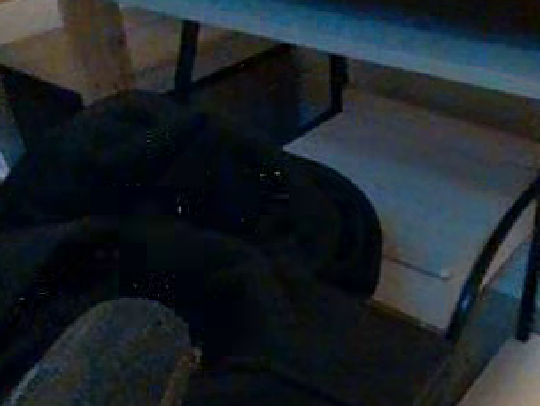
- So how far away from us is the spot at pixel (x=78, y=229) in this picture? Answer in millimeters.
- 480 mm.
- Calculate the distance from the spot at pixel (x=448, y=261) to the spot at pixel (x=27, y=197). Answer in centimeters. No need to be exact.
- 44 cm.
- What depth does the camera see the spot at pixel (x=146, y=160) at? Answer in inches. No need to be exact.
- 20 in.
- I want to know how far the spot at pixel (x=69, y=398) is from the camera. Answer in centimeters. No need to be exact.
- 7 cm.
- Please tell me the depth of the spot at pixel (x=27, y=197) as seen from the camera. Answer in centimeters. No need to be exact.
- 53 cm.
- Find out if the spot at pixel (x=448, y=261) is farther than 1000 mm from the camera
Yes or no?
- No.
